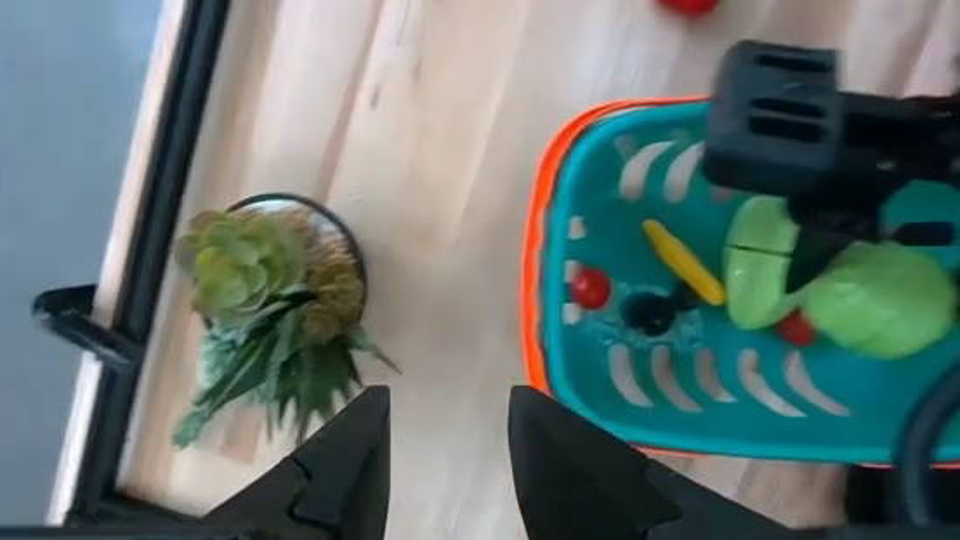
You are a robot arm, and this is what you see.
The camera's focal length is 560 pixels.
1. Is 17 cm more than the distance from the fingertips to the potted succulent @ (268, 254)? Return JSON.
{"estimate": false}
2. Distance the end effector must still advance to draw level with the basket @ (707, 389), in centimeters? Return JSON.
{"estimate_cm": 20.7}
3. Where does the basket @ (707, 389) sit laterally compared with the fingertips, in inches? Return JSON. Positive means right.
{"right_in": 6.7}
